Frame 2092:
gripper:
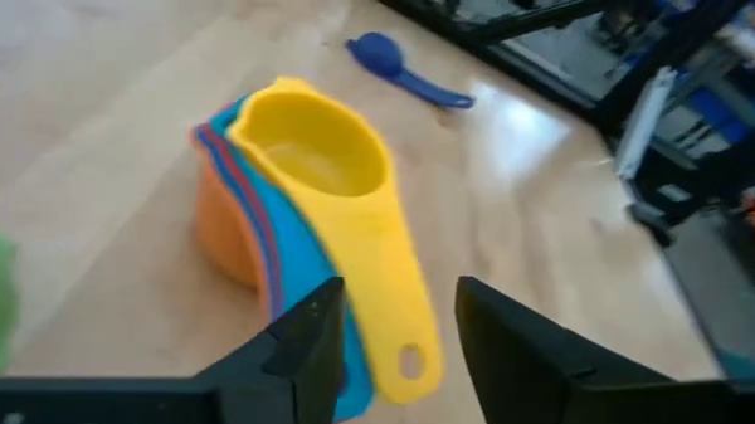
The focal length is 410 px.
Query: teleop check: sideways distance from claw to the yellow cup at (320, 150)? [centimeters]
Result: 3.0 centimeters left, more or less.
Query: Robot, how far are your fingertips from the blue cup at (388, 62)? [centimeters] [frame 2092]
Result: Something like 31.7 centimeters.
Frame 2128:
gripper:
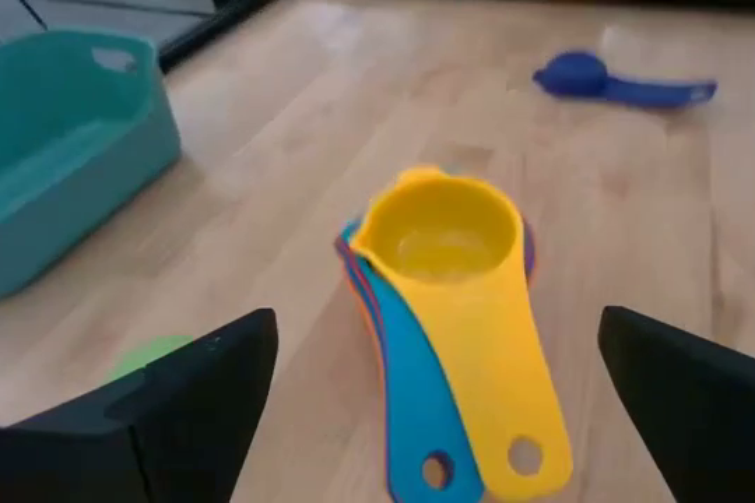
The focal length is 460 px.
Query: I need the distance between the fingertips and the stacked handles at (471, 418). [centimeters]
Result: 5.0 centimeters from the fingertips.
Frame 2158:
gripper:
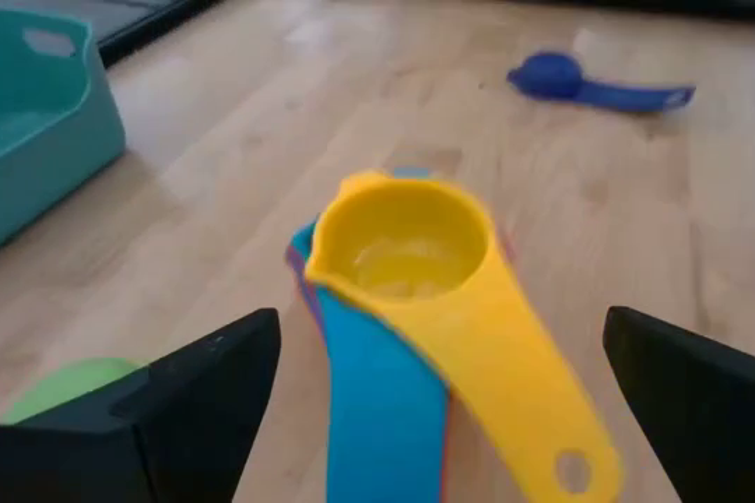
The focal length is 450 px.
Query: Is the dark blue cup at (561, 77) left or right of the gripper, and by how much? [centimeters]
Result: 11.0 centimeters right to line up with the dark blue cup at (561, 77).
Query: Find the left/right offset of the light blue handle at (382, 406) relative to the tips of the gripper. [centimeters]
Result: 1.5 centimeters left, roughly.
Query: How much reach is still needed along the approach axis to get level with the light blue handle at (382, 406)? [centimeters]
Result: Roughly 1.1 centimeters ahead of the tips.
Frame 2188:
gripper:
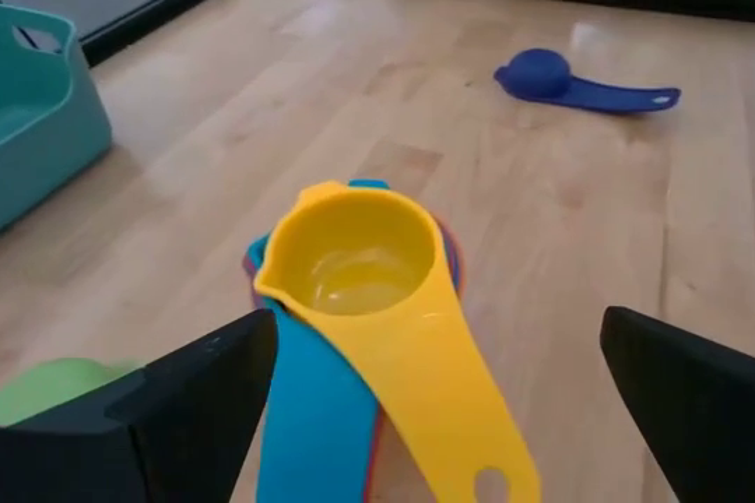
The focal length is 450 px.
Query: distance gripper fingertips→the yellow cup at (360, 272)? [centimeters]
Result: Estimated at 8.6 centimeters.
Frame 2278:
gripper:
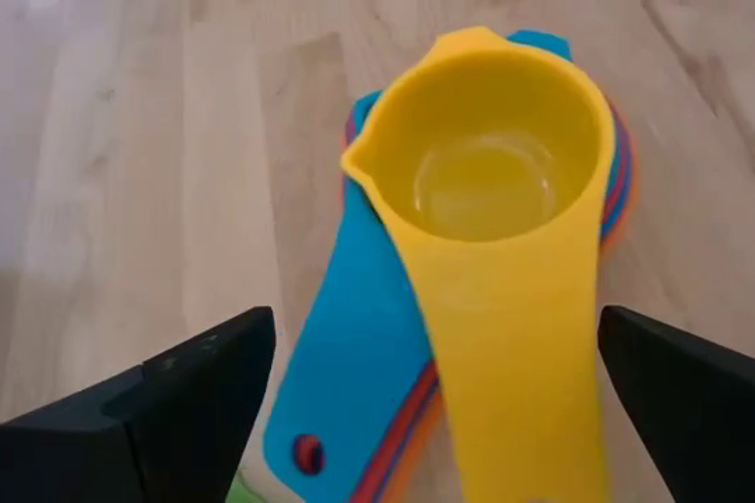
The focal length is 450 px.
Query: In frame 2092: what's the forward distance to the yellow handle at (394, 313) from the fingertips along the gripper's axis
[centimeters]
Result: 2.0 centimeters from the fingertips.
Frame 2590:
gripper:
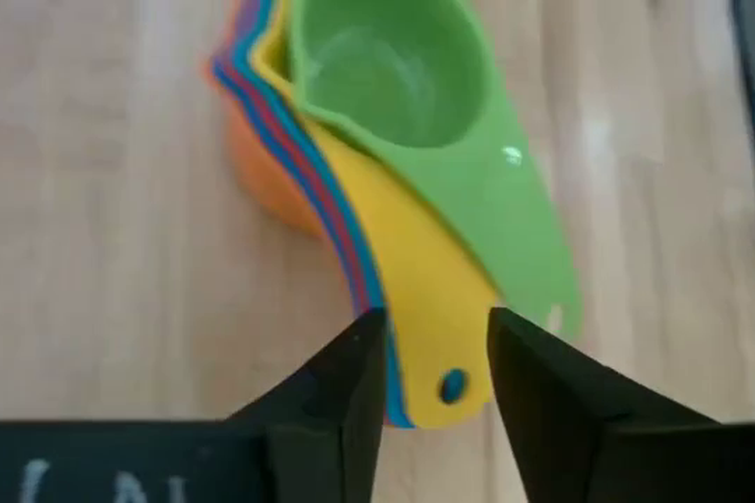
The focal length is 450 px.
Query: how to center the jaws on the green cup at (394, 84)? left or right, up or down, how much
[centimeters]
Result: Roughly 1.1 centimeters left and 5.7 centimeters up.
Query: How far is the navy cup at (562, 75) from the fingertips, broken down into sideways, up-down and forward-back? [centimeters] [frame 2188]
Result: Should be 11.1 centimeters right, 6.7 centimeters up and 26.2 centimeters forward.
